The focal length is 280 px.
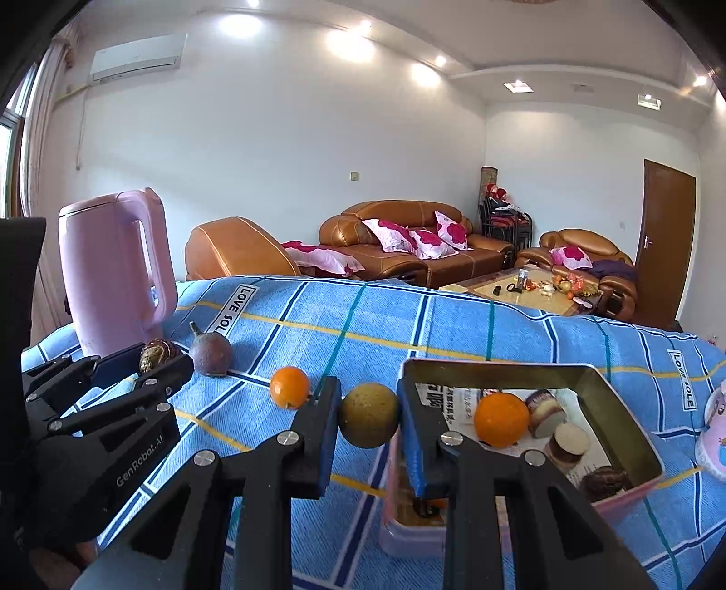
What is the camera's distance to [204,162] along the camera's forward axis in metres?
1.627

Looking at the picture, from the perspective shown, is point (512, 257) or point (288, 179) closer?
point (288, 179)

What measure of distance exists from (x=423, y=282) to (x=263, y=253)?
134.9 centimetres

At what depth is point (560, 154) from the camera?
2.771 meters

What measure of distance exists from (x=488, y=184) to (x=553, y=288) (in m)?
2.656

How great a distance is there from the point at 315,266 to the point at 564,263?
106.18 inches

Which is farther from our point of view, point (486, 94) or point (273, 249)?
point (486, 94)

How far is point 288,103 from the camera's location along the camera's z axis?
182.6 cm

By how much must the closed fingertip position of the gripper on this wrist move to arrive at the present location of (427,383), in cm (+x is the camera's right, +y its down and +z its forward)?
(5.4, 2.7, 11.3)

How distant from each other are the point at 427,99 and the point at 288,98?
1854mm

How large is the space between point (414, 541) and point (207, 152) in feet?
7.720

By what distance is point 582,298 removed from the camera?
1416 mm

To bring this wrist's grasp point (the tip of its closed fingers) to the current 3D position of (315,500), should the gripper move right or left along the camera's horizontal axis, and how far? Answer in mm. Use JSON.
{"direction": "left", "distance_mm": 33}

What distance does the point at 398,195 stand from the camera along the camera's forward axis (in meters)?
2.886

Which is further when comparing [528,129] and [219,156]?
[528,129]

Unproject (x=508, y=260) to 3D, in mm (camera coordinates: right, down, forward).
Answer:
(1705, -628, 2998)

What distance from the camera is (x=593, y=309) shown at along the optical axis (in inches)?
52.15

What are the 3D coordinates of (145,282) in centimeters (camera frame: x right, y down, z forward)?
(-28.2, -3.9, 27.3)

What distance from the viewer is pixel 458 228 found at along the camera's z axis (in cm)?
288.8

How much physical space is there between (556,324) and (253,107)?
8.073 feet

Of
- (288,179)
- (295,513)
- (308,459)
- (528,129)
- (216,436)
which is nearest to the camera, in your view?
(308,459)

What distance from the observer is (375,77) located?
217.6cm

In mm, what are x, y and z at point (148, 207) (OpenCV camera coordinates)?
(-230, -111, 212)

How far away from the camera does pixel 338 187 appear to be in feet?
7.991

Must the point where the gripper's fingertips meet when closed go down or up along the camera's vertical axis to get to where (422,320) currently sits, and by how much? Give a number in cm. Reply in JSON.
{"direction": "up", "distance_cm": 2.8}

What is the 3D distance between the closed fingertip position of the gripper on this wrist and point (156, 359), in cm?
13.6

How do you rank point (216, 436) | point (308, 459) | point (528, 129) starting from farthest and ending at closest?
point (528, 129) > point (216, 436) > point (308, 459)
